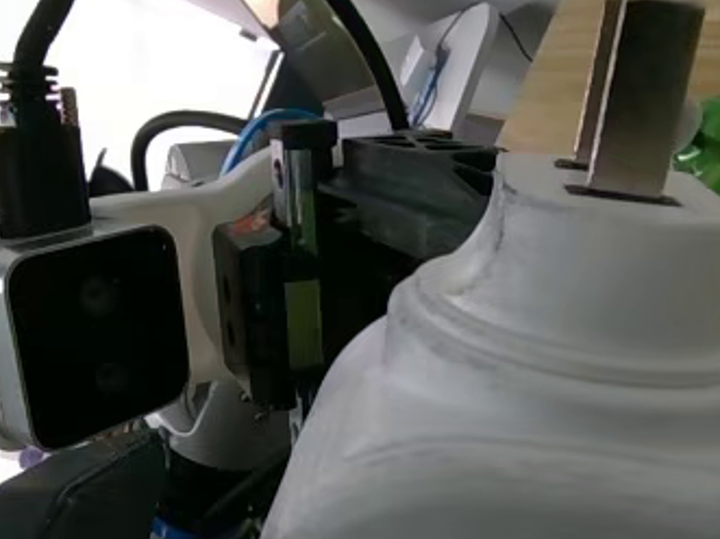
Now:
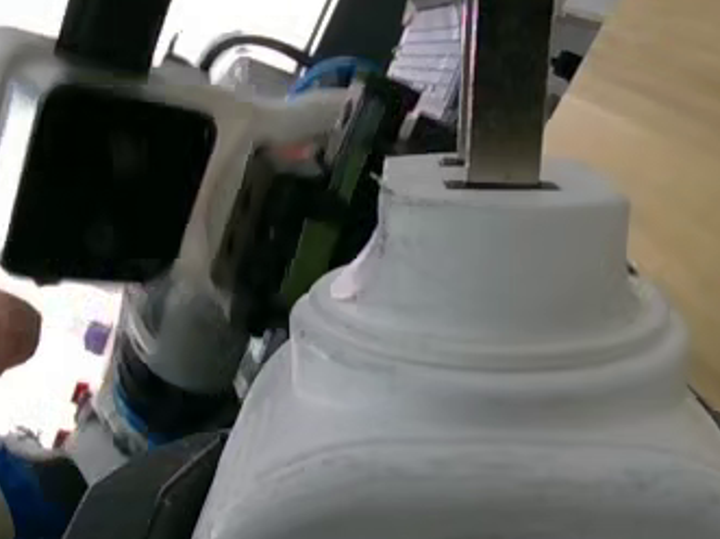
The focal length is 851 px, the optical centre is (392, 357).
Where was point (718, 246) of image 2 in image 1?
hidden
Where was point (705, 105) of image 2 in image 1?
hidden
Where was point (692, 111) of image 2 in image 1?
hidden
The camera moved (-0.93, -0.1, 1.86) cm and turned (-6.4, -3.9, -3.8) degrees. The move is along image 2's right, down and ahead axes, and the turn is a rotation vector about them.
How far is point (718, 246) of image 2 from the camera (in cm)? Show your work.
In image 1: hidden, so can't triangulate
Depth by eye ≈ 43.7 cm
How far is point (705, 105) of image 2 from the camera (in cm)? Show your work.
In image 1: hidden, so can't triangulate
Depth by eye ≈ 48.8 cm
